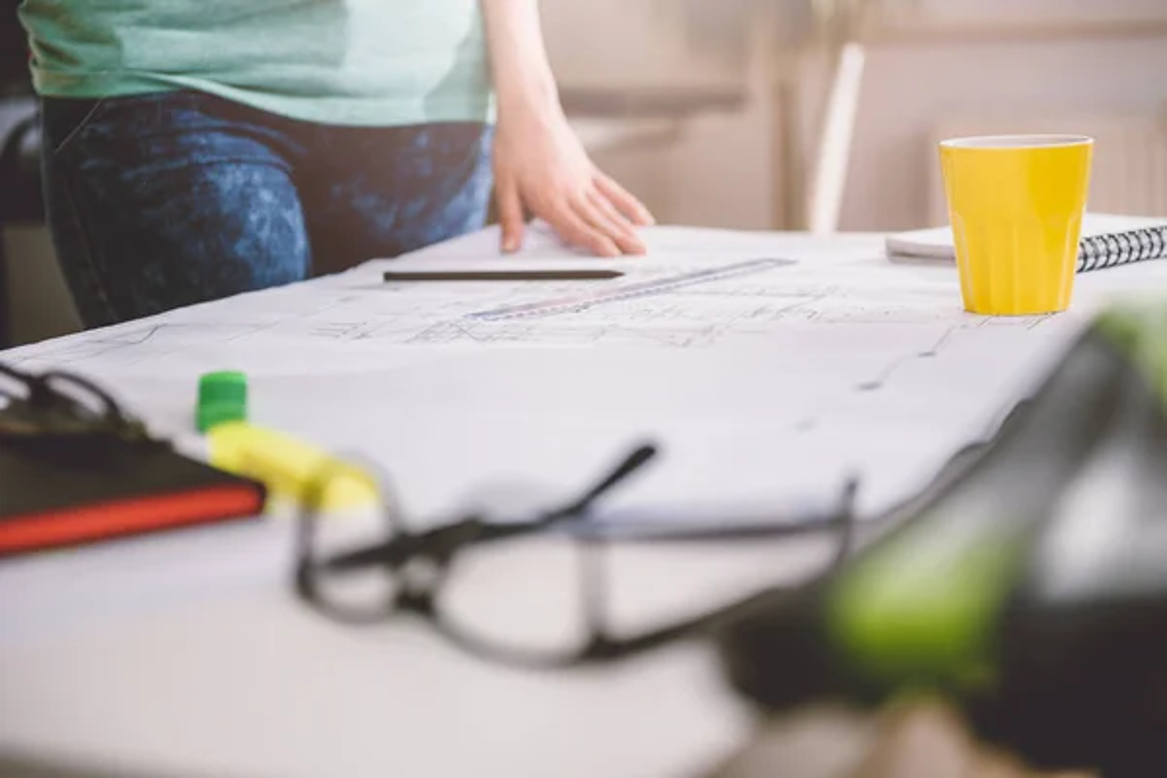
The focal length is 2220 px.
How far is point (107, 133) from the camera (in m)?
1.580
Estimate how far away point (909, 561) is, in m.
0.841
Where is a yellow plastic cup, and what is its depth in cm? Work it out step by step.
Pixel: (1016, 218)
Endpoints: (1016, 314), (1018, 135)
Apparent size = √((1018 - 1016)² + (314 - 135)²) = 179 px
Actual size ≈ 9.7 cm
Depth = focal length · actual size / apparent size = 2220 · 9.7 / 179 = 120.3 cm
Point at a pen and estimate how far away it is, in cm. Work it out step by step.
Pixel: (504, 275)
Endpoints: (386, 275), (621, 275)
Apparent size = 621 - 386 = 235 px
Actual size ≈ 15.1 cm
Depth = focal length · actual size / apparent size = 2220 · 15.1 / 235 = 142.6 cm
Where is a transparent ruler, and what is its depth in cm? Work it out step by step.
Pixel: (631, 290)
Endpoints: (467, 318), (790, 259)
Apparent size = √((790 - 467)² + (318 - 259)²) = 328 px
Actual size ≈ 19.5 cm
Depth = focal length · actual size / apparent size = 2220 · 19.5 / 328 = 132.0 cm
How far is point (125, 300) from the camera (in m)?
1.590
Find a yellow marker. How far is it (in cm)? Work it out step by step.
Pixel: (286, 465)
Endpoints: (207, 436), (376, 496)
Apparent size = √((376 - 207)² + (496 - 436)²) = 179 px
Actual size ≈ 7.5 cm
Depth = focal length · actual size / apparent size = 2220 · 7.5 / 179 = 93.0 cm
